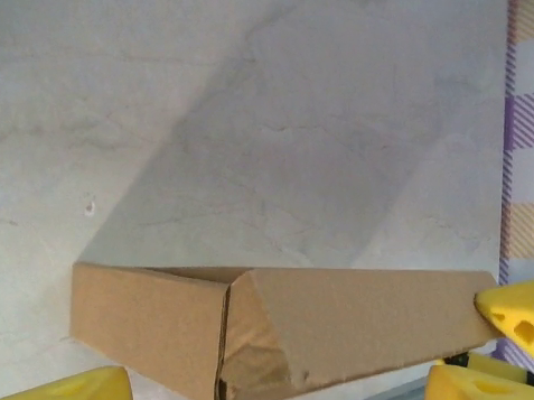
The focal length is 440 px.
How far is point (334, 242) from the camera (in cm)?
38.6
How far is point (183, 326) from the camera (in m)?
0.15
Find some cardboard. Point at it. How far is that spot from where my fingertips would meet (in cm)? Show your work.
Where the fingertips would meet: at (278, 389), depth ≈ 9.3 cm
Cardboard: at (234, 338), depth ≈ 13.5 cm
Ahead = object depth − fingertip depth = 13.5 − 9.3 = 4.2 cm
Right of the fingertips ≈ -1.3 cm
Down from the fingertips ≈ 0.0 cm
Total distance = √(ahead² + right² + down²) = √(4.2² + (-1.3)² + 0.0²) = 4.4 cm
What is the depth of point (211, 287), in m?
0.14
